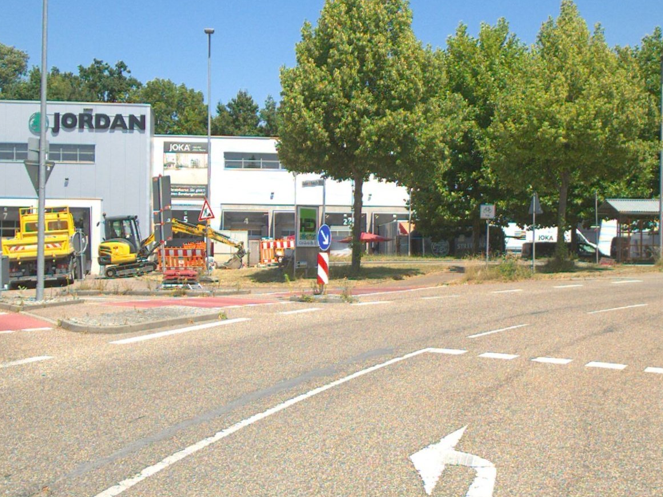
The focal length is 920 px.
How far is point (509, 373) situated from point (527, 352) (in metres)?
2.22

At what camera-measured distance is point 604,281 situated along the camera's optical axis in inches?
1154

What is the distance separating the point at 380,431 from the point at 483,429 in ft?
3.09

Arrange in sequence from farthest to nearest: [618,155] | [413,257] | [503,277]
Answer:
[413,257] → [618,155] → [503,277]

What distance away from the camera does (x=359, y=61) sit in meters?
31.7

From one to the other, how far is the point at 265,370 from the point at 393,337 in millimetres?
4252

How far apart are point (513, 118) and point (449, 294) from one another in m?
12.0

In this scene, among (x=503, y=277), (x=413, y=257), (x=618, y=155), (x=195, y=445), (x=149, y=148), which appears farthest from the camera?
(x=149, y=148)

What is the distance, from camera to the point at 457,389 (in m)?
10.0

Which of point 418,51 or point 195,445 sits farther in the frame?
point 418,51

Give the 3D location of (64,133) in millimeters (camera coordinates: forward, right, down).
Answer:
(63156, -18362, -7551)

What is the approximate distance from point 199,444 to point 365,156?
2487 cm

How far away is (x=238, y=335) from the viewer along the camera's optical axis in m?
14.6

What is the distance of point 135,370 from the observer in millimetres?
10784

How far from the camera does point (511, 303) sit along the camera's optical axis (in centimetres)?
2193

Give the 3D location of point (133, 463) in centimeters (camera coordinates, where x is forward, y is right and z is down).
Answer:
(647, -139, 144)

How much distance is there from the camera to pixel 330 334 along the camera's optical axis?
15.0 m

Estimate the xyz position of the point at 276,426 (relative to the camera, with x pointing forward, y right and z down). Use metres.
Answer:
(7.84, -0.47, 1.45)

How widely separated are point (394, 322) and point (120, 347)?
19.6 feet

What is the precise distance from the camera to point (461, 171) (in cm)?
4255

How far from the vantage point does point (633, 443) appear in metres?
7.48

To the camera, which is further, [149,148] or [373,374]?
[149,148]

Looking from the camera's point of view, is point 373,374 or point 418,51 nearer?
point 373,374
